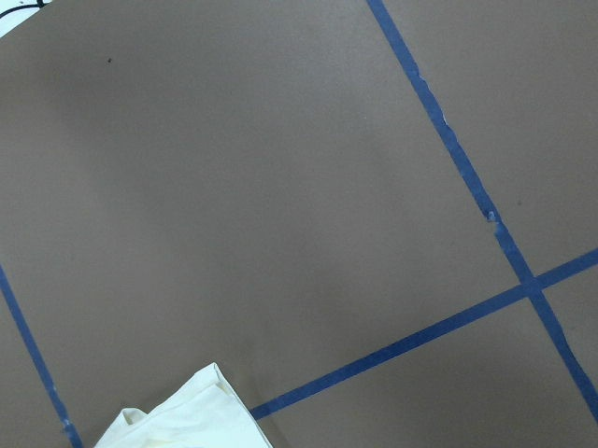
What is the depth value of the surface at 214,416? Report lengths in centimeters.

34.4

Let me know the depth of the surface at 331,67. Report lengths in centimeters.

34.0

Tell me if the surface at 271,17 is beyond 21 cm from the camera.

Yes.

